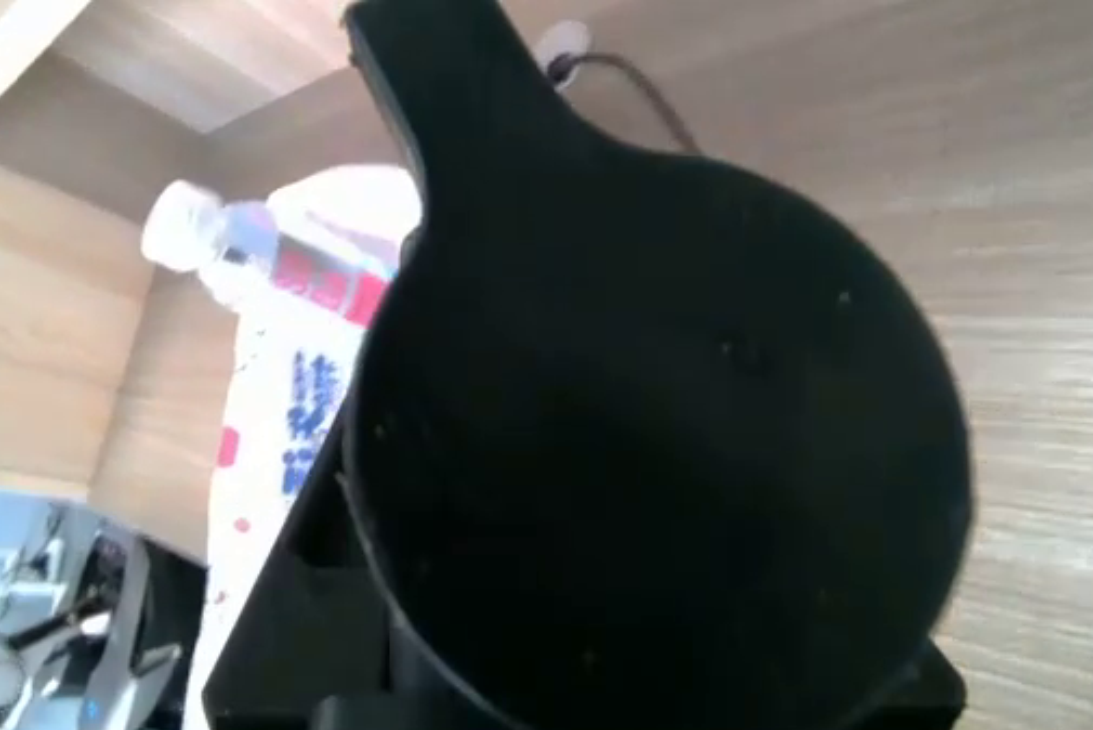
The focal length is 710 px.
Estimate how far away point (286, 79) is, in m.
0.70
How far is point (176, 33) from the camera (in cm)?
66.4
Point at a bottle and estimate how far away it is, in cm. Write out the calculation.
Pixel: (219, 239)
Edge pixels: (243, 306), (278, 226)
Span in pixels = sqrt((278 - 243)**2 + (306 - 226)**2) = 87 px
Real span ~ 4.4 cm
Depth = focal length * real span / span in pixels = 710 * 4.4 / 87 = 35.9 cm
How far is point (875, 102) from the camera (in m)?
0.32
